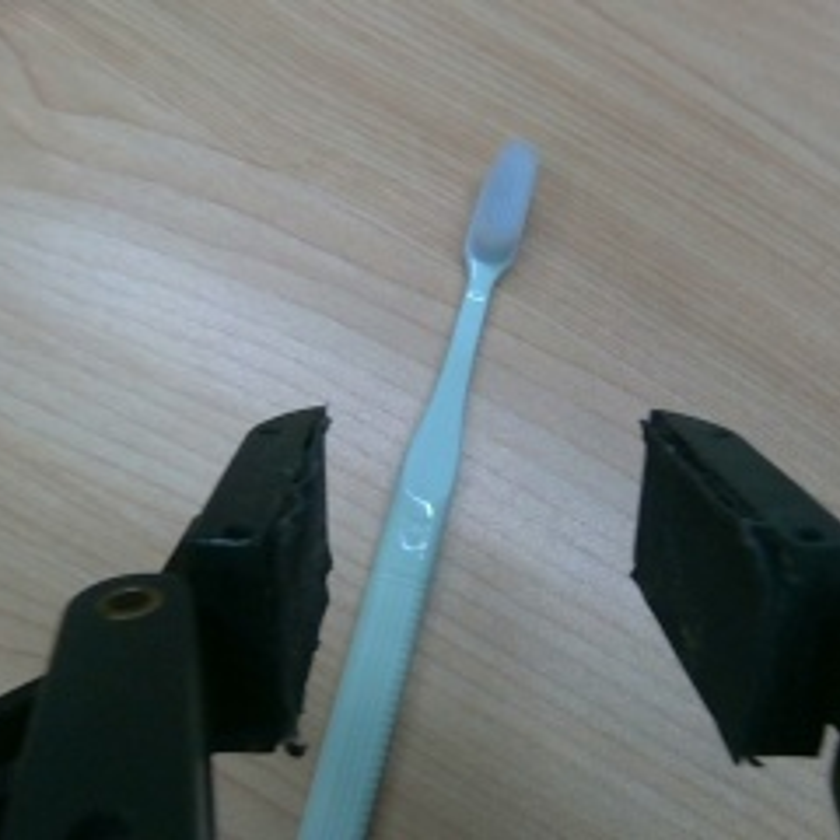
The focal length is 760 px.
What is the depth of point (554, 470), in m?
0.170
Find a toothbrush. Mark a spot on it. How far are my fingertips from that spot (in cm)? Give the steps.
Where the fingertips would meet: pixel (478, 464), depth ≈ 11.2 cm
Toothbrush: pixel (355, 743), depth ≈ 15.0 cm
Forward = object depth - fingertip depth = 15.0 - 11.2 = 3.8 cm
Right of the fingertips ≈ -2.1 cm
Down from the fingertips ≈ 5.7 cm
Total distance = sqrt(forward^2 + right^2 + down^2) = sqrt(3.8^2 + (-2.1)^2 + 5.7^2) = 7.2 cm
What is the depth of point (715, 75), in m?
0.200
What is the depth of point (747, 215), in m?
0.190
